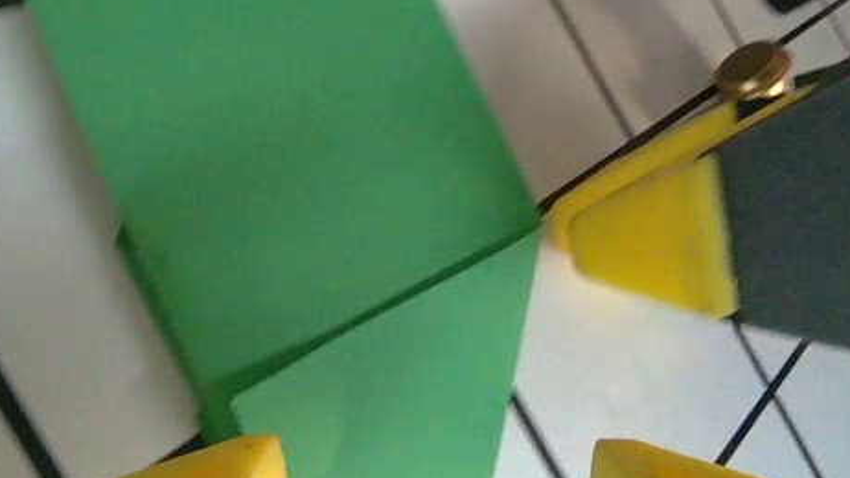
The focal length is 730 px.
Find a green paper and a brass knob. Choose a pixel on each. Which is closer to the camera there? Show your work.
Green paper: pixel (385, 418), depth ≈ 16.4 cm
Brass knob: pixel (757, 72), depth ≈ 27.3 cm
Compare the depths: 16.4 < 27.3
Answer: green paper
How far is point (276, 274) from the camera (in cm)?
16.2
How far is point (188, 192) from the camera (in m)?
0.156
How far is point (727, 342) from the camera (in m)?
0.252
